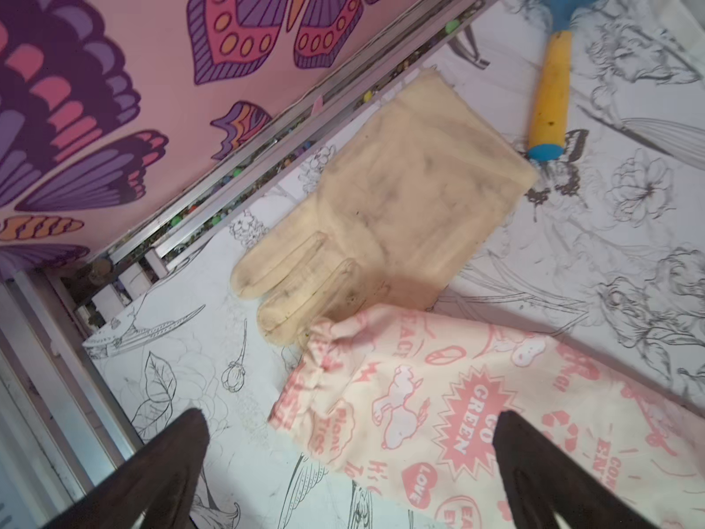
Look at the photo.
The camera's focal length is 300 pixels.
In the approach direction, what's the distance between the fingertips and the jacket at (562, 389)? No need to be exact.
0.09 metres.
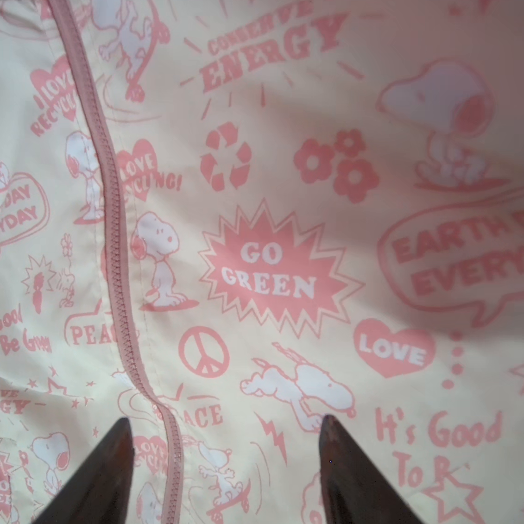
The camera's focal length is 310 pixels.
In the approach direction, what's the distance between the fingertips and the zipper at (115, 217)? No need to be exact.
0.12 metres.
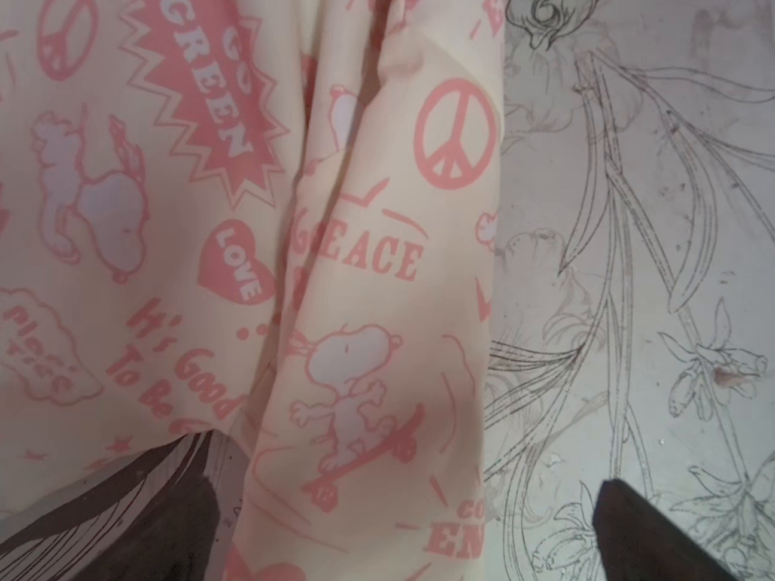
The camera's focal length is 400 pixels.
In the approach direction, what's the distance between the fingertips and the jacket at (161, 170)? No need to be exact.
0.08 metres.
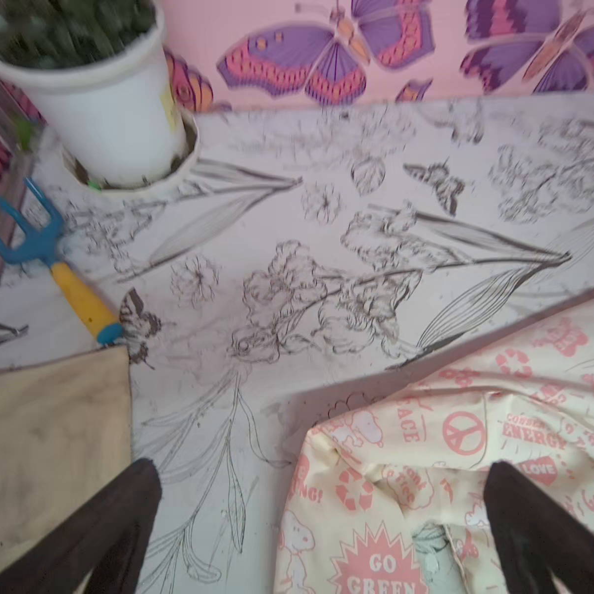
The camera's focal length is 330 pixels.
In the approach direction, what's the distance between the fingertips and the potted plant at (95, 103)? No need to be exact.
0.29 metres.
